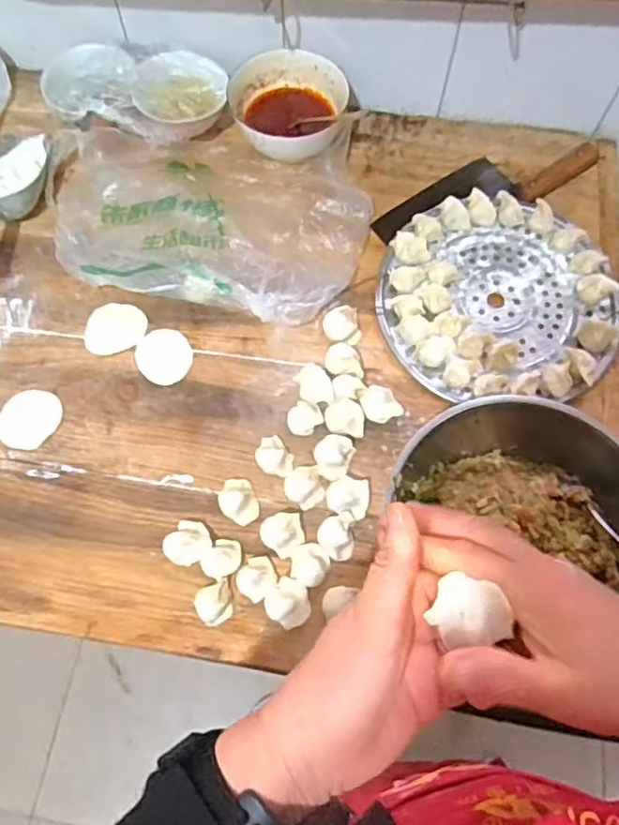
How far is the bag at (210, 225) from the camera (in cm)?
72.0
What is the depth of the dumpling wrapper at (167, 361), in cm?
67.6
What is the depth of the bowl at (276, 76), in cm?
76.4
